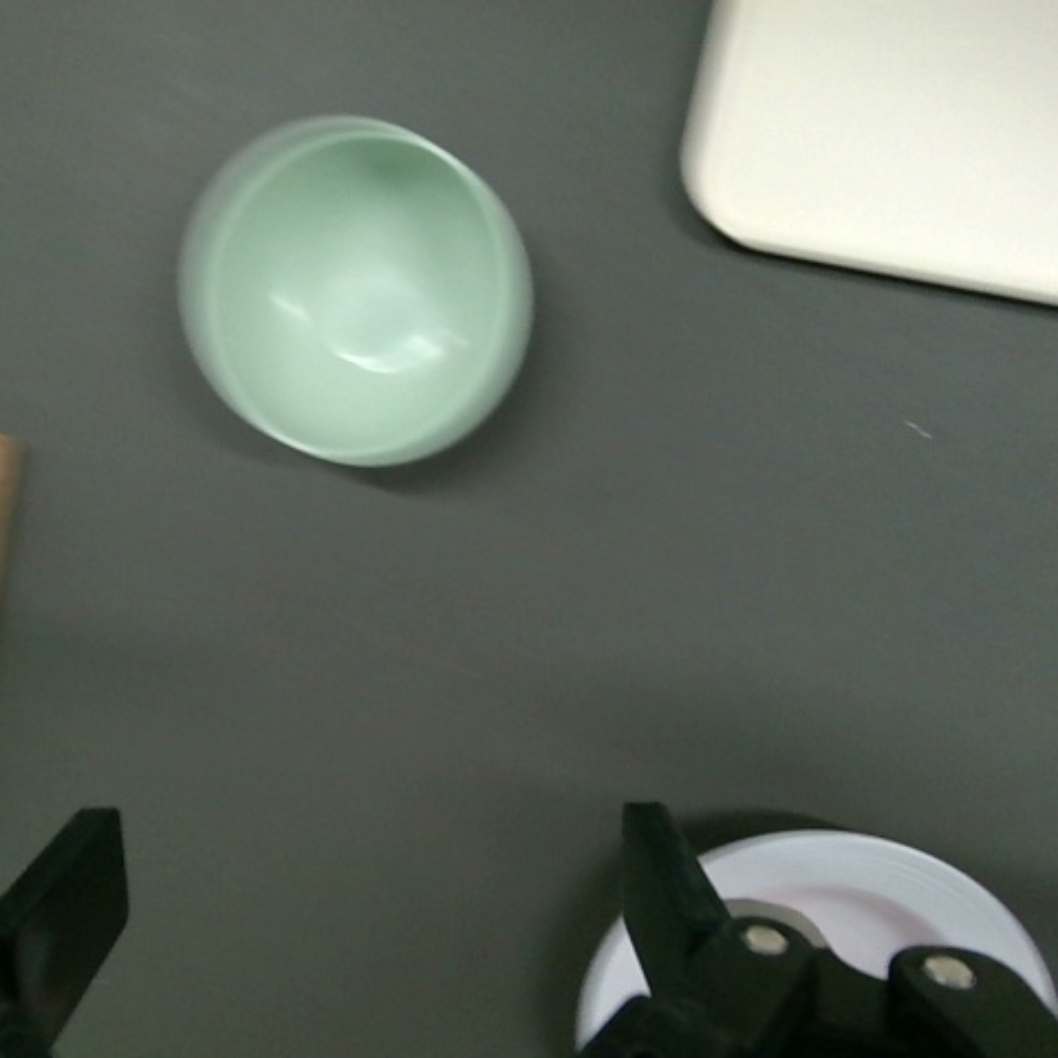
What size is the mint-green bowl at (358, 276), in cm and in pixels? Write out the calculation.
True size ≈ 13.6 cm
Edge pixels: (281, 440), (428, 145)
Size in pixels = √((428 − 281)² + (440 − 145)²) = 330 px
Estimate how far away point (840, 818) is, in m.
0.42
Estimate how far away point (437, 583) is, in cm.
42.3
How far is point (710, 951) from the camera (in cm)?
10.5
